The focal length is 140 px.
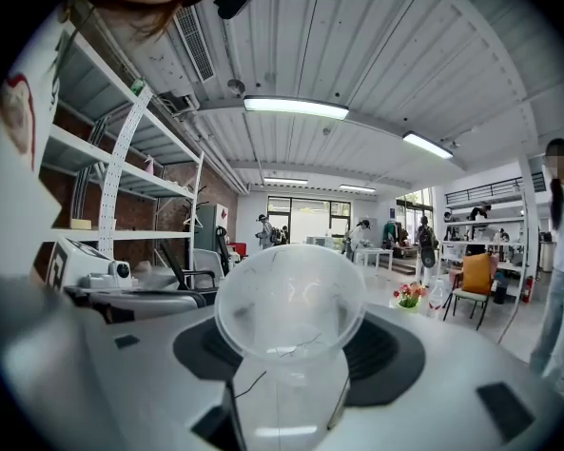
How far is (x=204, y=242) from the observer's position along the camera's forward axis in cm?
230.2

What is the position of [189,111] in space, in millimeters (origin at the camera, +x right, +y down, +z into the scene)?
(-1282, -1543, 1507)

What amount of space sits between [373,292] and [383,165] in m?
3.063

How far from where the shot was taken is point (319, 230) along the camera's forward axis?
5488 millimetres

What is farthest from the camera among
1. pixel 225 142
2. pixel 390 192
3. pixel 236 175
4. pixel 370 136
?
pixel 390 192

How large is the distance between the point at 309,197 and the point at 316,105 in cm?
424.2

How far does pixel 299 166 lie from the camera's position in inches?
142.81

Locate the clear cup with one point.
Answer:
[287, 307]

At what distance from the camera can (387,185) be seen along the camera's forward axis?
3.748 metres

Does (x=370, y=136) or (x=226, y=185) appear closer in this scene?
(x=370, y=136)

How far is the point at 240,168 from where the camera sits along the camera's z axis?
3624 mm

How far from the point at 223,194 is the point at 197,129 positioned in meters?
2.310

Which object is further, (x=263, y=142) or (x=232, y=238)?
(x=232, y=238)

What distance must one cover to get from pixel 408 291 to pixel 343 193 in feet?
18.119

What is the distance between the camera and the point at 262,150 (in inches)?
122.52

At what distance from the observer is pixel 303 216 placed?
5.515 m

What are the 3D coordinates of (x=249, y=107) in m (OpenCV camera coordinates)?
(-0.408, -1.408, 1.434)

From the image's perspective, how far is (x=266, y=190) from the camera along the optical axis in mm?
5477
